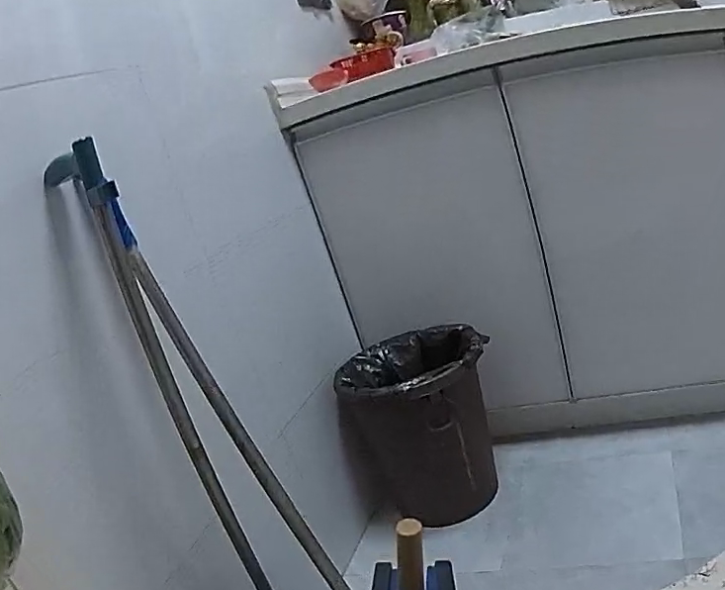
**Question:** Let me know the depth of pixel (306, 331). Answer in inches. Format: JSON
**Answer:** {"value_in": 41.9}

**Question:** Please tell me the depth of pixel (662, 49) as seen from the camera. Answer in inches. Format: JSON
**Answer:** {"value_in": 34.1}

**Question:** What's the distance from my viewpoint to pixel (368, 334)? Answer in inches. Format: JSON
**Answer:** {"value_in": 48.8}

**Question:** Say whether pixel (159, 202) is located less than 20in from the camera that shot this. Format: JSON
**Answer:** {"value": false}

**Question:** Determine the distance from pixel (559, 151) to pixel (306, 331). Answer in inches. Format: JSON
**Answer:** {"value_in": 21.1}

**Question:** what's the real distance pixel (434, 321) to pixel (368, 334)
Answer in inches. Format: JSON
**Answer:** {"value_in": 5.7}

